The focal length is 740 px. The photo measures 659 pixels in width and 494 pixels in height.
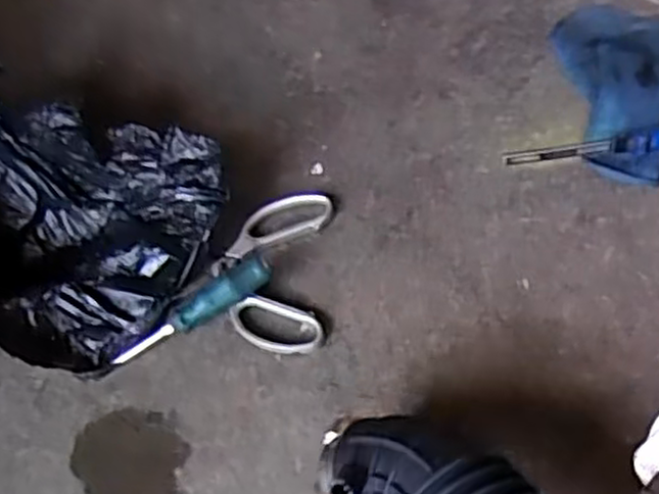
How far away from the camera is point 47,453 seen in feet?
2.102

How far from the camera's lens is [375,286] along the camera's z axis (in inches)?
26.74

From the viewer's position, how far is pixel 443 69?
33.41 inches

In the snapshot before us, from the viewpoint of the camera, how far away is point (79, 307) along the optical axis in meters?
0.695

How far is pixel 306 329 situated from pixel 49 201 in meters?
0.298

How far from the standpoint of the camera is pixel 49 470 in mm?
632

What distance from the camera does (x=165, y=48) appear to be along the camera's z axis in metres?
0.947

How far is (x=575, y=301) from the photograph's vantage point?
0.631 m

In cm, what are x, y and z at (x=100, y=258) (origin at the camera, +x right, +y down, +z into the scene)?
(-21.0, 1.5, 73.8)

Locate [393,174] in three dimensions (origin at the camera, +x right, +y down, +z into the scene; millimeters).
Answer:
(68, -72, 760)

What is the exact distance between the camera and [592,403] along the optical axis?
0.570 metres

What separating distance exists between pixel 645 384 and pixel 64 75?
2.403 ft

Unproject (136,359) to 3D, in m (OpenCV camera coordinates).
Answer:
(-0.166, 0.102, 0.673)

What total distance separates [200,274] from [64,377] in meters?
0.145

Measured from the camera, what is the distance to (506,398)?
58.1 cm

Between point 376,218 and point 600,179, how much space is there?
223mm
